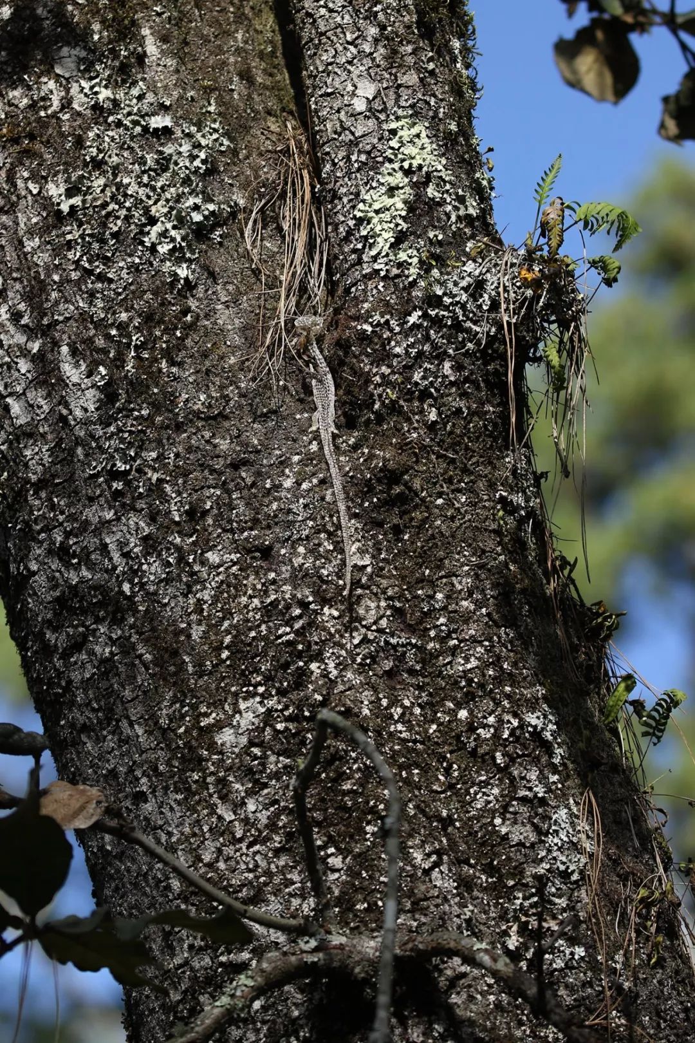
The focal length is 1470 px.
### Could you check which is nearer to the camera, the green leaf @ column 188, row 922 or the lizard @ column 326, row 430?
The green leaf sits closer.

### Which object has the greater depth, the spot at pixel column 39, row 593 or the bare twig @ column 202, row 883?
The farther one is the spot at pixel column 39, row 593.

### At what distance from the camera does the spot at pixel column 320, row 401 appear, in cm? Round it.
Roughly 102 centimeters from the viewpoint.

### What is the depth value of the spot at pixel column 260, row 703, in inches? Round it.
36 inches from the camera.

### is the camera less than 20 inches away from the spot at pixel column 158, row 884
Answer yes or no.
No.

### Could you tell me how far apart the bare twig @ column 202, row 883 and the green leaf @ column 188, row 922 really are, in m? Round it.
Roughly 0.02 meters.

